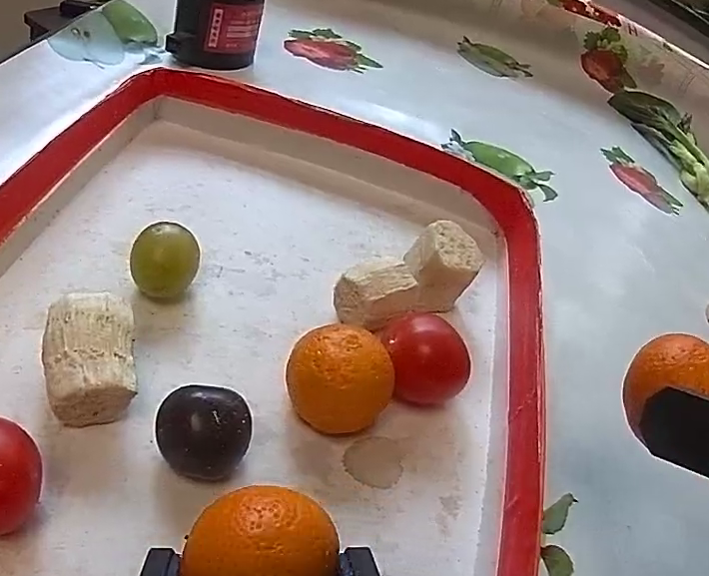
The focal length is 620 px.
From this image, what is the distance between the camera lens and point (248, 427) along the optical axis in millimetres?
170

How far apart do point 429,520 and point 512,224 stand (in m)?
0.169

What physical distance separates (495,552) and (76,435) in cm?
13.7

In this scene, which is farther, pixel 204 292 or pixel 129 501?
pixel 204 292

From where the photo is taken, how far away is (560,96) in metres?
0.561

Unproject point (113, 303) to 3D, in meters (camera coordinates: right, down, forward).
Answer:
(-0.073, 0.003, 0.178)

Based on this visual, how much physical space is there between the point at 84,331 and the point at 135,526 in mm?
59

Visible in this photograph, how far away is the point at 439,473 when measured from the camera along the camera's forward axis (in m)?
0.199

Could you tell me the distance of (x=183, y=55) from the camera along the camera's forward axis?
378mm

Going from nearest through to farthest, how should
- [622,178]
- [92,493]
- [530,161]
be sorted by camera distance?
[92,493], [530,161], [622,178]

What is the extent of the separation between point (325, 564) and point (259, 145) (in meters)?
0.248

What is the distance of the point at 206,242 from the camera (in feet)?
0.813

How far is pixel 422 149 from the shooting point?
306mm

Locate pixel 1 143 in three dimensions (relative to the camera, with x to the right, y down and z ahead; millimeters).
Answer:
(-165, -78, 258)

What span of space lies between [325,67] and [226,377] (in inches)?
11.91

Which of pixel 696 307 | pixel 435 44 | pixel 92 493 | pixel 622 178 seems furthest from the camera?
pixel 435 44

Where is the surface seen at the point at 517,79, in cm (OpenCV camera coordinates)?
(15.8, -20.1, 55.0)

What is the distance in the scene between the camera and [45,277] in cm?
21.1

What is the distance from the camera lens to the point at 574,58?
639 mm

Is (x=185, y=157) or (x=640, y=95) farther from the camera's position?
(x=640, y=95)

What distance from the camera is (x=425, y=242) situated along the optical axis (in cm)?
24.4

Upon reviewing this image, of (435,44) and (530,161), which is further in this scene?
(435,44)

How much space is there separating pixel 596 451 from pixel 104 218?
226 mm
